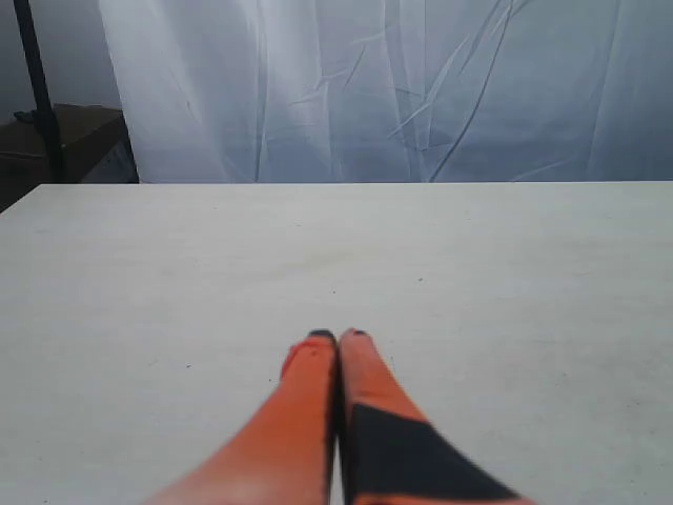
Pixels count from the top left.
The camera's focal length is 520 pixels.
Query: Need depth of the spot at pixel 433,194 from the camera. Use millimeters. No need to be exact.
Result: About 669 mm
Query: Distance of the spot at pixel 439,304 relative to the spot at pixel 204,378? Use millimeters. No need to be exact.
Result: About 208 mm
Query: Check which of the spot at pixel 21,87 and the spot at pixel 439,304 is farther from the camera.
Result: The spot at pixel 21,87
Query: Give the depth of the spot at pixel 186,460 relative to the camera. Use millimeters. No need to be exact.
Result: About 326 mm
